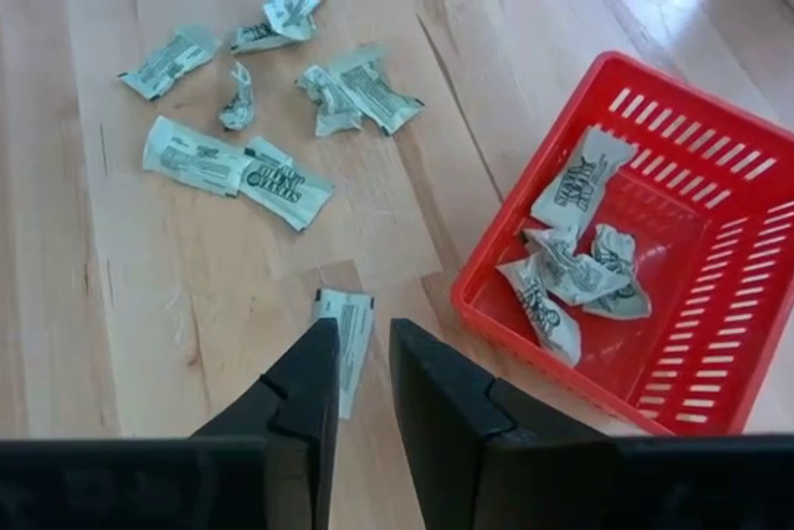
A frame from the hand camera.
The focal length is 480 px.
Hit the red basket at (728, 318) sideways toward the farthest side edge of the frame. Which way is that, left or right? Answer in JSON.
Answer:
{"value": "left"}
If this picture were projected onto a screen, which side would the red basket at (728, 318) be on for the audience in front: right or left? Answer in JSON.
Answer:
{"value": "right"}
